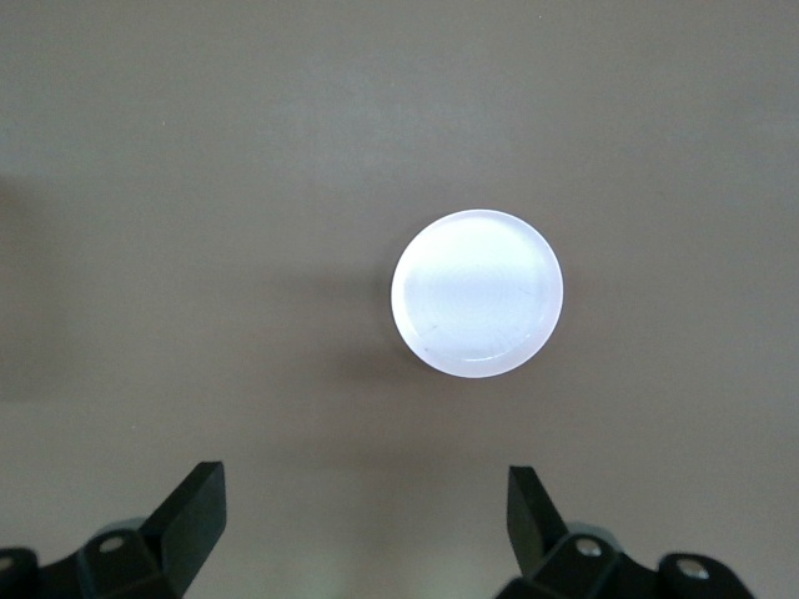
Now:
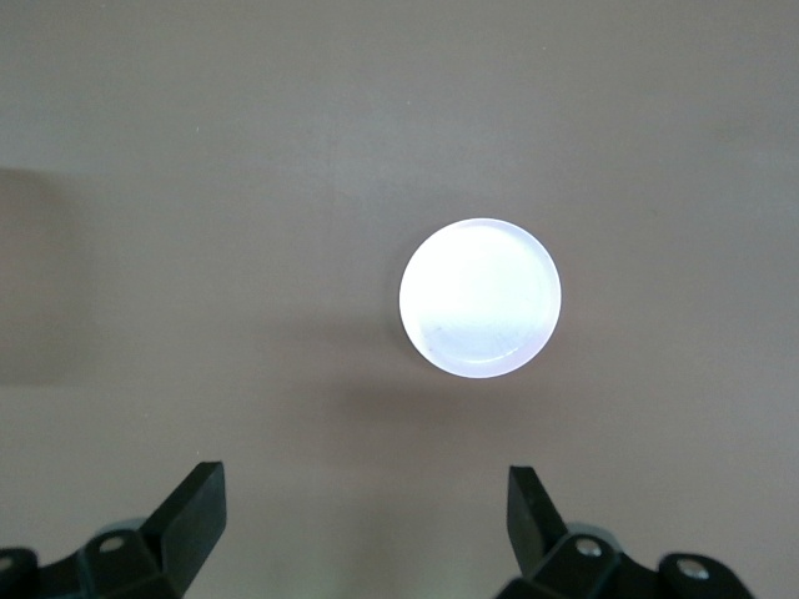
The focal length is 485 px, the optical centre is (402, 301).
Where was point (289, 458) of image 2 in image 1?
[284, 463]
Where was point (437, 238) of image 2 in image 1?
[429, 233]
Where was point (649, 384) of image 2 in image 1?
[656, 376]
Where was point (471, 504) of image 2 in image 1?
[473, 502]
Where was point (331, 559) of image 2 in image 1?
[333, 560]
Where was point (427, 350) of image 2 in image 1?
[422, 349]
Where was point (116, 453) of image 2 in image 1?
[106, 465]
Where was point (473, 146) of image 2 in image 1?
[465, 130]
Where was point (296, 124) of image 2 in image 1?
[271, 112]
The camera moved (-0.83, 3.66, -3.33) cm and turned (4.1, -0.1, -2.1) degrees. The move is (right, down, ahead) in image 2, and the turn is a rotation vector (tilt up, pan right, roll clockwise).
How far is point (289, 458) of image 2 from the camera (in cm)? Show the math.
Same point in image 1: (284, 463)
Lens distortion: small
With the camera's turn undone = (284, 463) rotated by (-4.1, 0.1, 2.1) degrees = (275, 498)
Disparity in y = 498 − 458 = 40 px
Pixels from centre = 498 − 301 = 197 px
Depth = (focal length × move down − pixels from centre × move ahead) ÷ disparity = (485 × 3.66 − 197 × (-3.33)) ÷ 40 = (1775.1 − (-656.01)) ÷ 40 = 2431.11 ÷ 40 = 60.8 cm
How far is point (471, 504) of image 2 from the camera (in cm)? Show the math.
Same point in image 1: (473, 502)
Lens distortion: small
With the camera's turn undone = (473, 502) rotated by (-4.1, 0.1, 2.1) degrees = (468, 547)
Disparity in y = 547 − 504 = 43 px
Pixels from centre = 547 − 301 = 246 px
Depth = (focal length × move down − pixels from centre × move ahead) ÷ disparity = (485 × 3.66 − 246 × (-3.33)) ÷ 43 = (1775.1 − (-819.18)) ÷ 43 = 2594.28 ÷ 43 = 60.3 cm
